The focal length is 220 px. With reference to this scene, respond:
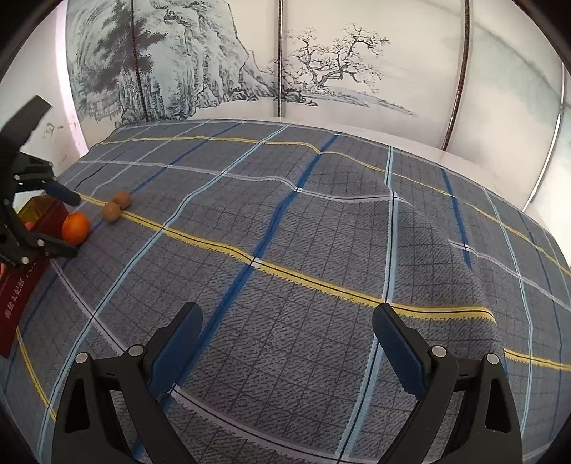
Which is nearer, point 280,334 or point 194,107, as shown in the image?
point 280,334

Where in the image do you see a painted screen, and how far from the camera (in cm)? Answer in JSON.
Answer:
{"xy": [286, 64], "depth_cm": 45.0}

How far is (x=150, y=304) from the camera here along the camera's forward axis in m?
0.136

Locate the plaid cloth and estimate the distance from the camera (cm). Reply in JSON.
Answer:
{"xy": [303, 250], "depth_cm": 17.5}

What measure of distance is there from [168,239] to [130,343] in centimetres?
10.1

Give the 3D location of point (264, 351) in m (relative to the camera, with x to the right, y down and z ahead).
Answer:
(-0.013, 0.065, 0.119)

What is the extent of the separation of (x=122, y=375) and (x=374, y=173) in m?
0.314

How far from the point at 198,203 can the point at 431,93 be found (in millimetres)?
612

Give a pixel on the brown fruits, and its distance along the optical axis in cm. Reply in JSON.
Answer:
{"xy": [116, 206], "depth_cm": 19.4}

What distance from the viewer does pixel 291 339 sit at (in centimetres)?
12.5

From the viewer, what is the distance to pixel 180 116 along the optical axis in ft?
1.934

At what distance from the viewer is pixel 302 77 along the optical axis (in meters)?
0.472

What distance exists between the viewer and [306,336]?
0.127 m

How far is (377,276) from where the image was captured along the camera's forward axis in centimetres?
15.6

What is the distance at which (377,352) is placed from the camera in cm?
11.8

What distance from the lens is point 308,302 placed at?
14.4 cm

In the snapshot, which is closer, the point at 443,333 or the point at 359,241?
the point at 443,333

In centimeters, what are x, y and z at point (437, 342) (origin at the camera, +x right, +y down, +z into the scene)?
(10.5, 6.9, 11.3)

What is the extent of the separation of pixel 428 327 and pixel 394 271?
0.054 m

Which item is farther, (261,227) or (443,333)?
(261,227)
